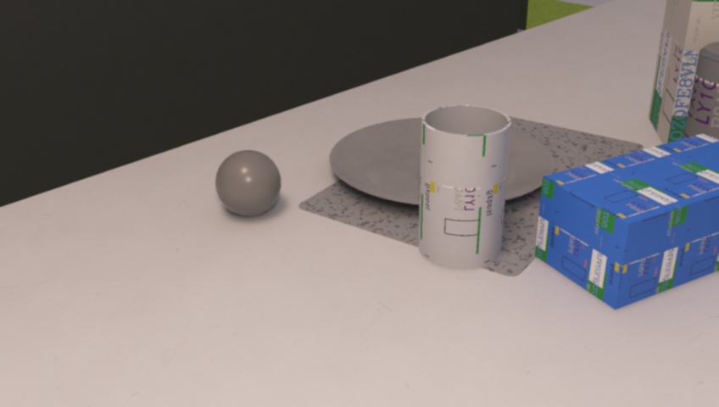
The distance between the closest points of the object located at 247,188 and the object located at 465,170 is 5 in.
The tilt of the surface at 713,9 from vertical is 0 degrees.
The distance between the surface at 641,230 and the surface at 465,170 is 5 in.
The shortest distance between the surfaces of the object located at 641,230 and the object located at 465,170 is 1 in.
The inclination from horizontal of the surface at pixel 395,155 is 0 degrees.
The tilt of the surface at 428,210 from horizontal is 90 degrees.
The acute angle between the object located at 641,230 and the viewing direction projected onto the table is 62 degrees.
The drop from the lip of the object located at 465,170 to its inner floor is 4 in.
